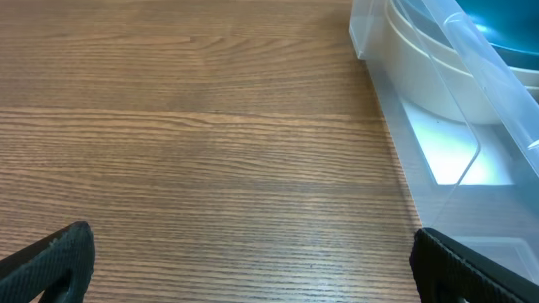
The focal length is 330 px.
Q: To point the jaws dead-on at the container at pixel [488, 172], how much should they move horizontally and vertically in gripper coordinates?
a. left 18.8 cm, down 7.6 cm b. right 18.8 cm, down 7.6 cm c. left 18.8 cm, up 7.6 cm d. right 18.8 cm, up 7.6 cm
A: b. right 18.8 cm, down 7.6 cm
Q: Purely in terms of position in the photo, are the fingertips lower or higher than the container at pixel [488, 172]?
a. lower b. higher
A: a. lower
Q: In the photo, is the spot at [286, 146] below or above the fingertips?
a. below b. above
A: b. above
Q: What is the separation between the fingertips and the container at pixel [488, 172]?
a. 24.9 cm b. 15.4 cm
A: a. 24.9 cm
